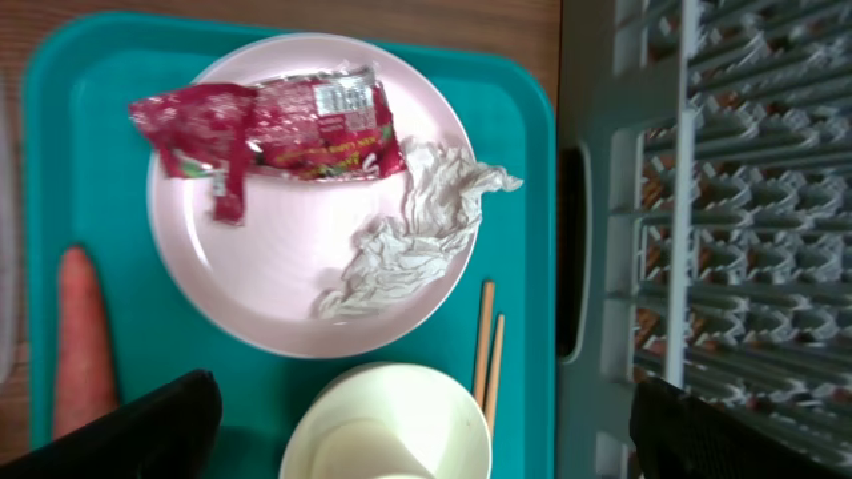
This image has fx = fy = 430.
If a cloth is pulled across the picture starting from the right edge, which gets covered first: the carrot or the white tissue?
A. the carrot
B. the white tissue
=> B
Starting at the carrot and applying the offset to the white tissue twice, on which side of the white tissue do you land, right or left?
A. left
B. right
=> B
